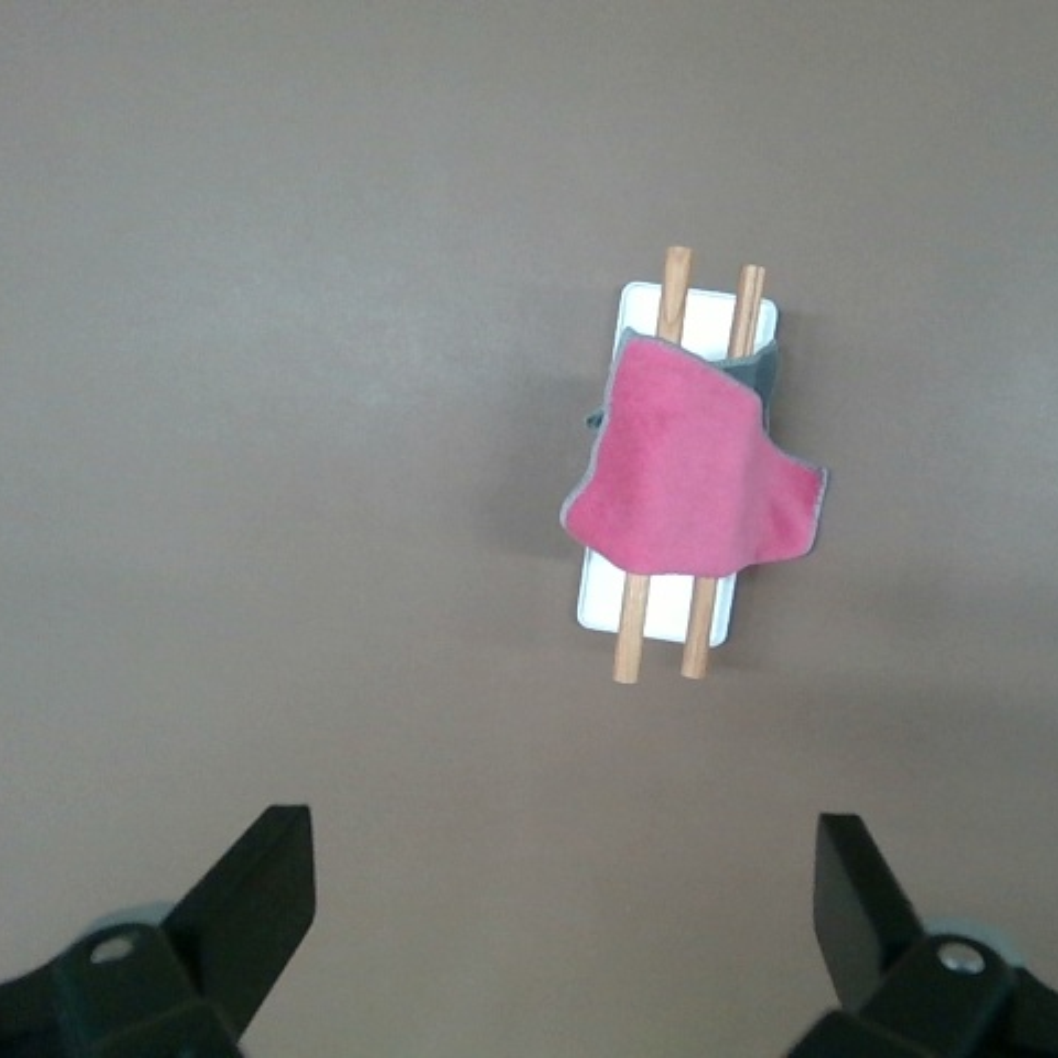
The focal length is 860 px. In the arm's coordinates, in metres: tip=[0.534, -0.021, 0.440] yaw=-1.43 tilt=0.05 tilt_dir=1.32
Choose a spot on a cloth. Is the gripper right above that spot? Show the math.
Cloth: at (684, 466)
Going straight down, the gripper lands at: (628, 605)
Error right in the picture ≈ 0.033 m
Error up in the picture ≈ 0.080 m
Picture right, in the arm's axes = (cos(yaw), sin(yaw)) = (cos(-1.43), sin(-1.43)) = (0.140, -0.990)
Picture up, in the arm's axes = (-sin(yaw), cos(yaw)) = (0.990, 0.140)
Move = error right × picture right + error up × picture up = 0.033 × (0.140, -0.990) + 0.080 × (0.990, 0.140) = (0.084, -0.021) m
Target = tip + move = (0.534, -0.021) + (0.084, -0.021) = (0.618, -0.042) m
Length of the move = √(0.084² + (-0.021)²) = 0.087 m
Lined up (within 0.02 m)? 0.087 ≥ 0.02, so no
